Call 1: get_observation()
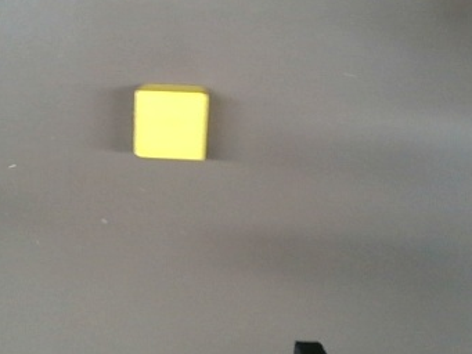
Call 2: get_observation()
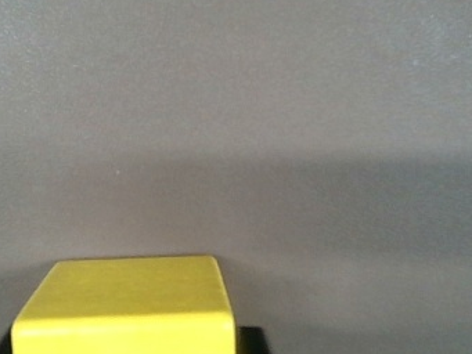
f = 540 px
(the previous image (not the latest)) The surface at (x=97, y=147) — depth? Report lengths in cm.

43.1 cm

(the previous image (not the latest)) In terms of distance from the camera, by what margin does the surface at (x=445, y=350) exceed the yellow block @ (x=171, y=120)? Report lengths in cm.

12.2 cm

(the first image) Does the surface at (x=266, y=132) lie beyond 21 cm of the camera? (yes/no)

Yes

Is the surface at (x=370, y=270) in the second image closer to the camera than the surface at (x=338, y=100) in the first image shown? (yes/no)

Yes

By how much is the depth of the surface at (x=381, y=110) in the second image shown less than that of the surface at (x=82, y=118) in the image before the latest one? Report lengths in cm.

25.7 cm

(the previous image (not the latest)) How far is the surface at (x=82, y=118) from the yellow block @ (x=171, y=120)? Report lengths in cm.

9.0 cm

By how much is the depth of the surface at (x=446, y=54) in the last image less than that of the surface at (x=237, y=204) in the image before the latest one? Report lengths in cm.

28.5 cm

